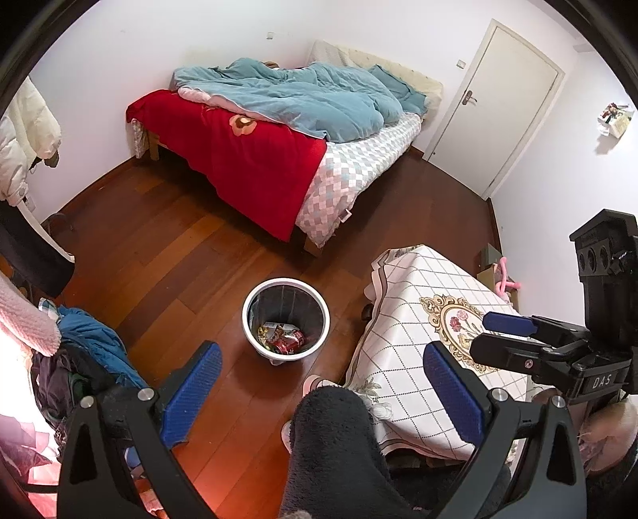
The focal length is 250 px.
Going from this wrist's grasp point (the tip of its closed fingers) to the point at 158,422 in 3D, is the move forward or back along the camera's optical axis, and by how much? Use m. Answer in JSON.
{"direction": "back", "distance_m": 0.077}

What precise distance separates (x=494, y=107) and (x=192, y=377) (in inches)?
116.52

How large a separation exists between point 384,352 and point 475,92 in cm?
271.0

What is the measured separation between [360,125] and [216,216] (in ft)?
2.755

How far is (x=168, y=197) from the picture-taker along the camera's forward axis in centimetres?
116.3

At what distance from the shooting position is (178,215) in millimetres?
1115

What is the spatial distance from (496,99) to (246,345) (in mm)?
2991

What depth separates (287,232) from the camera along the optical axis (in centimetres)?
103.8

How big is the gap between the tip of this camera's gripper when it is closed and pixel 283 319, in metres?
0.788

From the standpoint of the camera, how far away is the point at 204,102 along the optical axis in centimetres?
89.3

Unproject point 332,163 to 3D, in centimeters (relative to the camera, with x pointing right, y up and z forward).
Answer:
(4.4, 38.8, 81.9)

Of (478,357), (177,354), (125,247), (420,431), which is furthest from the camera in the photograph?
(125,247)

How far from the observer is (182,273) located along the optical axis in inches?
37.19

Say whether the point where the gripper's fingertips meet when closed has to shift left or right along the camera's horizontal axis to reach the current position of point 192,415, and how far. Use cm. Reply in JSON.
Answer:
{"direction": "left", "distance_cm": 4.9}

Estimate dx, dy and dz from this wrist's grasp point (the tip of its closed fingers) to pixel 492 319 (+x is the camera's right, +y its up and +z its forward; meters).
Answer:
(0.166, -0.012, 0.058)

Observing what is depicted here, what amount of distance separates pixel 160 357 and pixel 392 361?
0.798 m

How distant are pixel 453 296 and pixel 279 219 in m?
0.738

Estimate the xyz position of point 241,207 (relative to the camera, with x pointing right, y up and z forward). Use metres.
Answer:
(-0.371, 0.296, 1.077)

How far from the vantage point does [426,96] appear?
1.812 m

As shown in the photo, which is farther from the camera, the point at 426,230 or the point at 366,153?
the point at 426,230

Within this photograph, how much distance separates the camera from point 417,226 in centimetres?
157.9

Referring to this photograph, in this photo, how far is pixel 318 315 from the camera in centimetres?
73.9

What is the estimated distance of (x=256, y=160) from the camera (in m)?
0.892

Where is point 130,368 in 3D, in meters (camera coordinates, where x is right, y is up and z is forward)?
(-0.622, -0.319, 0.569)

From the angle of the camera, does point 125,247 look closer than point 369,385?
No

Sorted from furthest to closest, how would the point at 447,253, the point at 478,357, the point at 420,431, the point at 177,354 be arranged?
the point at 447,253 > the point at 177,354 > the point at 420,431 > the point at 478,357

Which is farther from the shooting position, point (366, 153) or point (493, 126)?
point (493, 126)
